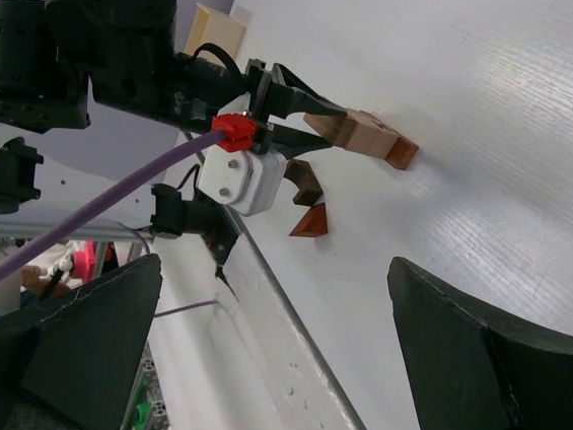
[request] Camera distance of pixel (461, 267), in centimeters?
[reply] 35.7 cm
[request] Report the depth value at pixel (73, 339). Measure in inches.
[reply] 3.5 in
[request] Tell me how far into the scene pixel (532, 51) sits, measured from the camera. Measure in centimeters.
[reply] 32.2 cm
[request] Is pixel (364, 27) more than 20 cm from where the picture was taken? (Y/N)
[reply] Y
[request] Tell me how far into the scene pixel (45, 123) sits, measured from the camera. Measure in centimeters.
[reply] 28.6 cm
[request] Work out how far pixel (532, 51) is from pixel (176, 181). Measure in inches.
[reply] 30.6 in
